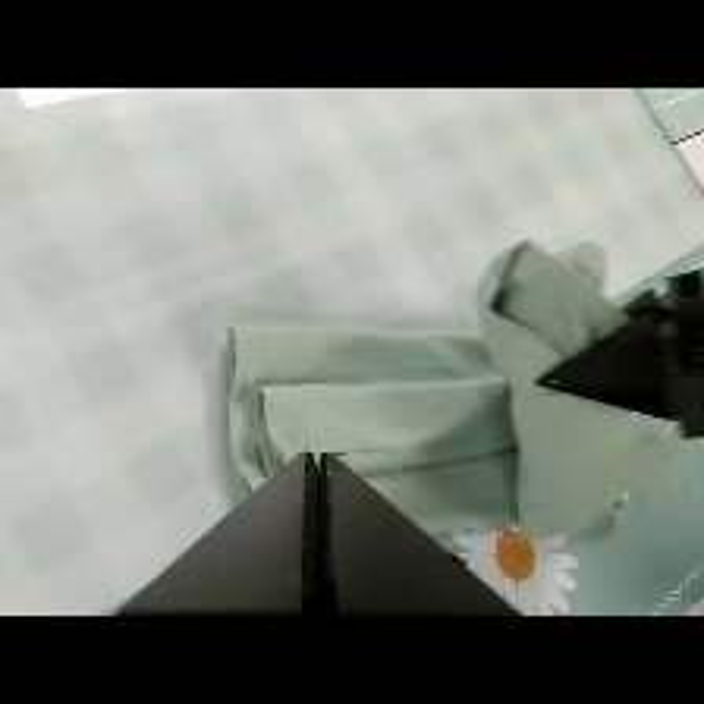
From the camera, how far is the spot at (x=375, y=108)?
68.7cm.
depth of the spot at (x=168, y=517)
49.5cm.
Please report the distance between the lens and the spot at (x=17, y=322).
49.3cm.
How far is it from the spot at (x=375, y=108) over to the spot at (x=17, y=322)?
37.5cm.
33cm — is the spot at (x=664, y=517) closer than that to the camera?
No.
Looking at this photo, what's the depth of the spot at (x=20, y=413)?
47.6cm.
